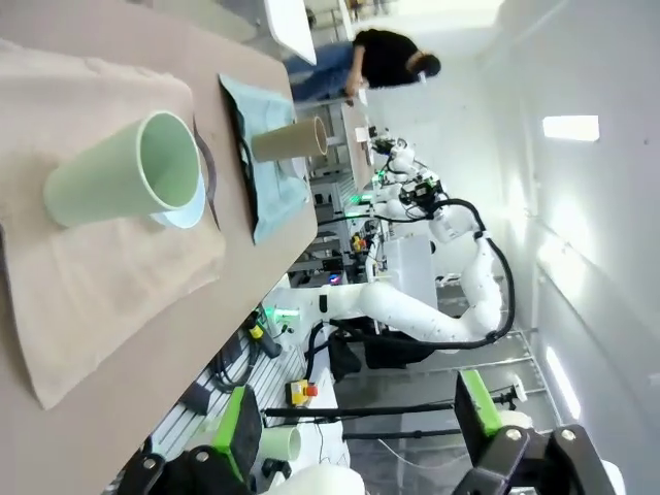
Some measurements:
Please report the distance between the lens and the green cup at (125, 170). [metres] 0.26 m
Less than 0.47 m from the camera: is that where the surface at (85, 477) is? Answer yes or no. Yes
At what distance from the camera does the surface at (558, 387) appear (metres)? 3.63 m
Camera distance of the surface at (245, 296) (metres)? 0.74 m
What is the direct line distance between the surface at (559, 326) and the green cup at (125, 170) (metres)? 4.46 m
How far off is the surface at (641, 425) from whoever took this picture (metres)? 2.11 m
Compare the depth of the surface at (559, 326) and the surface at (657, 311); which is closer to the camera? The surface at (657, 311)
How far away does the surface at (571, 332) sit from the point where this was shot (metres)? 3.44 m
